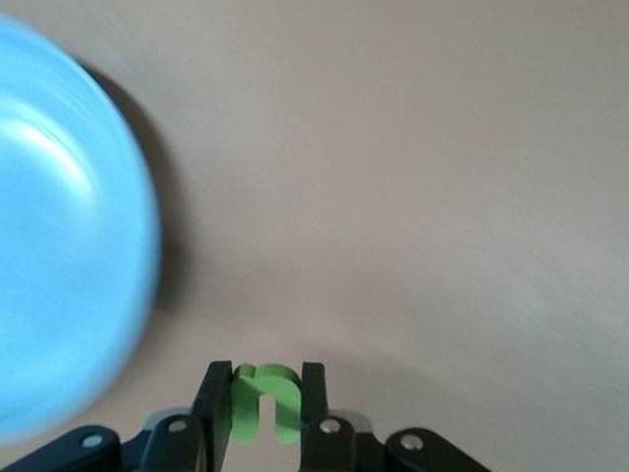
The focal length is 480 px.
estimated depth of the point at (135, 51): 226mm
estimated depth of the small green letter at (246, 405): 150mm
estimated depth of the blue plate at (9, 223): 227mm
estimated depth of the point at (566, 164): 224mm
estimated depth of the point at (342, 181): 227mm
